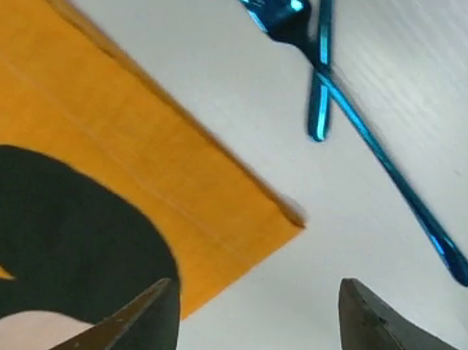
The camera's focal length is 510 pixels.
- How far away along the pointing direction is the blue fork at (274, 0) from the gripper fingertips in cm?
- 12.5 cm.
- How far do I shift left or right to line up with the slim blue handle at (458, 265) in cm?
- Right: 10.4 cm.
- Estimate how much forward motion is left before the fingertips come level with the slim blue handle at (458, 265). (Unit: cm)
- 7.3 cm.
